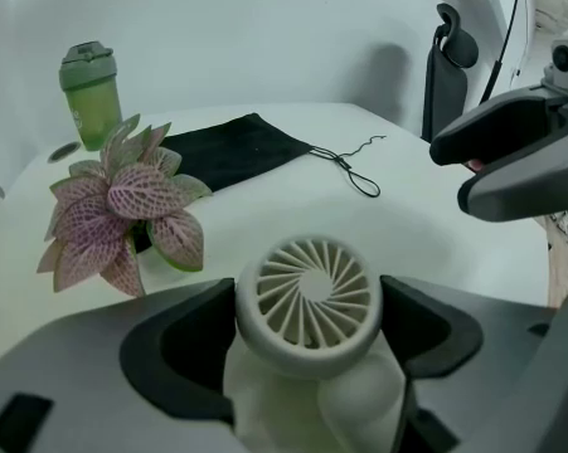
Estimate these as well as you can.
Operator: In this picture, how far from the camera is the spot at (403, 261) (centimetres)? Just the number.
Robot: 14.7
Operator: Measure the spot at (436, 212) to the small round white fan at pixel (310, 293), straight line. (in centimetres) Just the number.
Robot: 19.7
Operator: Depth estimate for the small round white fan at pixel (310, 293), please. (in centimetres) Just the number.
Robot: 9.7
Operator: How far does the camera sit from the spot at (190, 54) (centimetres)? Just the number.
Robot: 29.2
